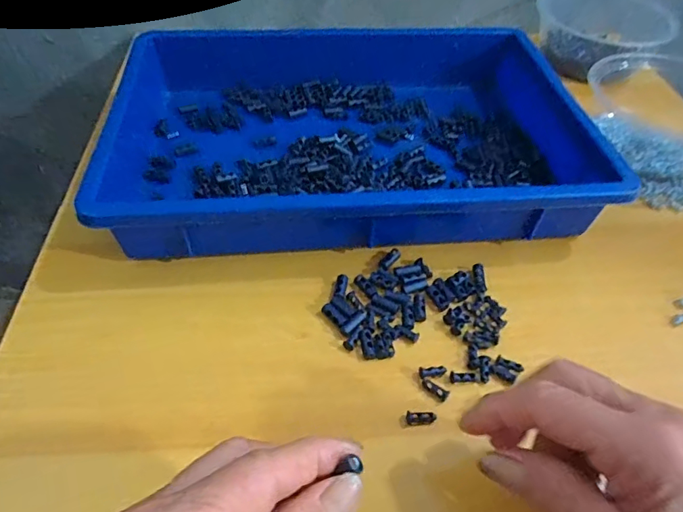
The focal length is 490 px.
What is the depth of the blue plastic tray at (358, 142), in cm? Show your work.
Opposite edges: (76, 194), (641, 184)
Real size ~ 47.7 cm
Apparent size = sqrt((641 - 76)**2 + (194 - 184)**2) = 565 px
Distance from the camera = focal length * real size / apparent size = 490 * 47.7 / 565 = 41.4 cm
